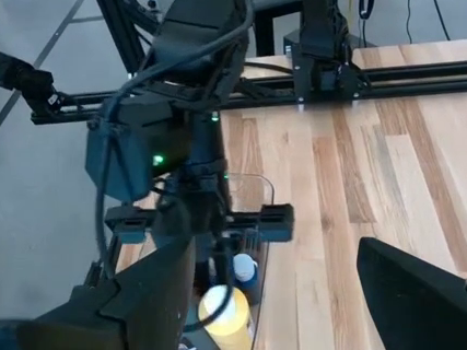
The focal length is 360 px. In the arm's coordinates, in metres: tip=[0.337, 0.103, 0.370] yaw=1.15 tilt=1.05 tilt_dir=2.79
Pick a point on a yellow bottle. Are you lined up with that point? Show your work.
Yellow bottle: at (230, 330)
Going straight down, the gripper lands: below the picture
Offset right in the picture ≈ -0.055 m
Offset up in the picture ≈ 0.057 m
Picture right, in the arm's axes = (cos(yaw), sin(yaw)) = (cos(1.15), sin(1.15)) = (0.408, 0.913)
Picture up, in the arm's axes = (-sin(yaw), cos(yaw)) = (-0.913, 0.408)
Move = offset right × picture right + offset up × picture up = -0.055 × (0.408, 0.913) + 0.057 × (-0.913, 0.408) = (-0.074, -0.027) m
Goal = tip + move = (0.337, 0.103) + (-0.074, -0.027) = (0.263, 0.076) m
Length of the move = √((-0.074)² + (-0.027)²) = 0.079 m
Lined up (within 0.02 m)? 0.079 ≥ 0.02, so no
